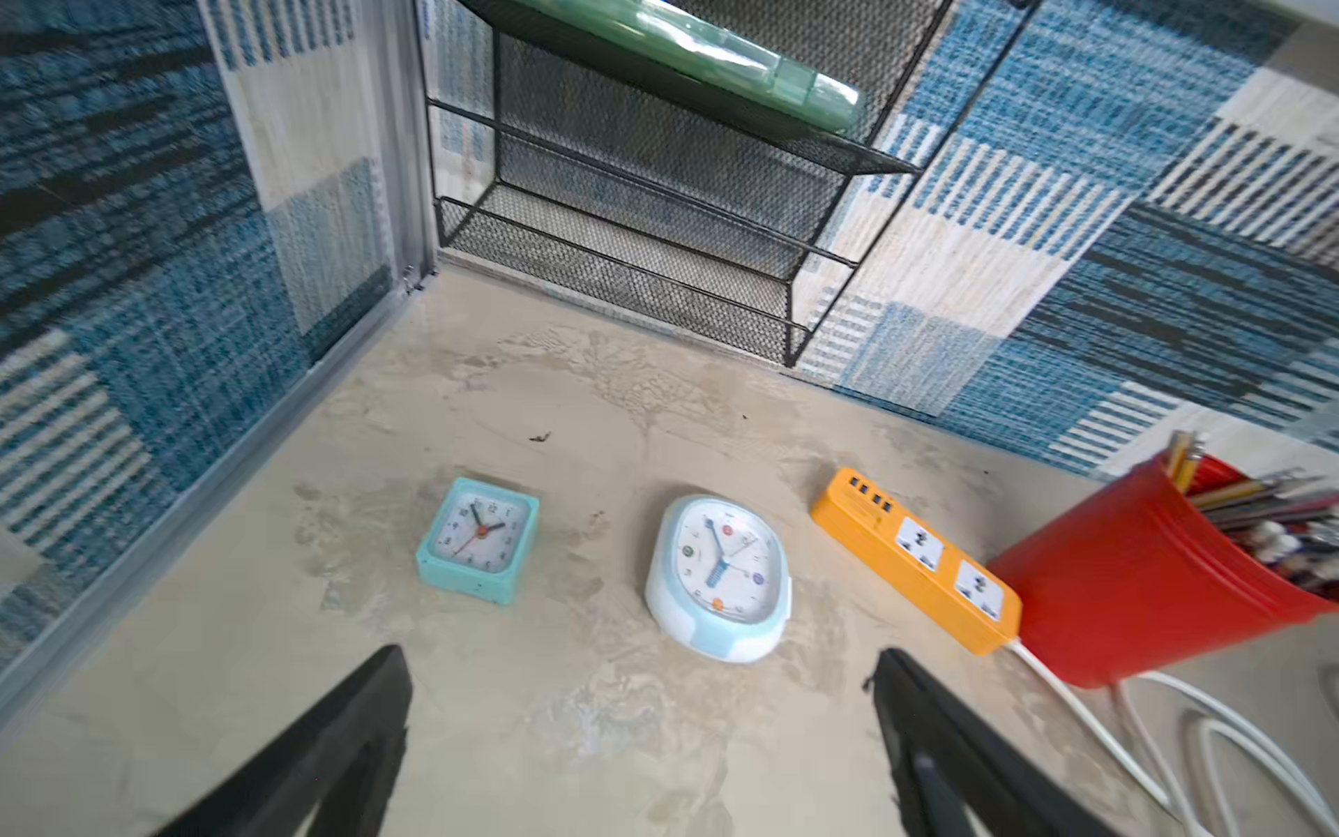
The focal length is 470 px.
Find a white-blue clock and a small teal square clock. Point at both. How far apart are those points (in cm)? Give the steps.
White-blue clock: pixel (718, 582), depth ≈ 30.6 cm
Small teal square clock: pixel (481, 536), depth ≈ 29.0 cm
Gap across the image ≈ 15.2 cm
Depth gap = 30.6 − 29.0 = 1.6 cm
Total distance = √(gap across the image² + depth gap²) = √(15.2² + 1.6²) = 15.3 cm
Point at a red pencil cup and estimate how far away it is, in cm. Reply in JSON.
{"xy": [1137, 585], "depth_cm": 30.8}
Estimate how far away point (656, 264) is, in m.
0.490
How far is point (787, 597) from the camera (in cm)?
30.6
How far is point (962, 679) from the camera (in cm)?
34.0
